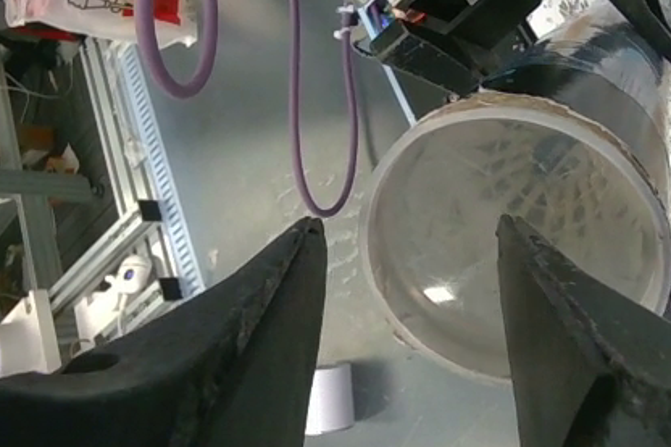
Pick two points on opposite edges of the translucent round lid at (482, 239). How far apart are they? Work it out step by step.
Actual size ≈ 6.3 cm
Edges: (374, 286), (639, 172)
Size in pixels = √((639 − 374)² + (286 − 172)²) = 288 px
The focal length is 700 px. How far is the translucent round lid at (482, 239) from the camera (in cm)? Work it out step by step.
Depth = focal length × actual size / size in pixels = 700 × 6.3 / 288 = 15.3 cm
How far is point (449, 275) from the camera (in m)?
0.159
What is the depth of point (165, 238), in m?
0.847
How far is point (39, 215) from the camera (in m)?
2.363
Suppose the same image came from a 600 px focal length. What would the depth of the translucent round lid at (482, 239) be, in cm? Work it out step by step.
Depth = focal length × actual size / size in pixels = 600 × 6.3 / 288 = 13.1 cm
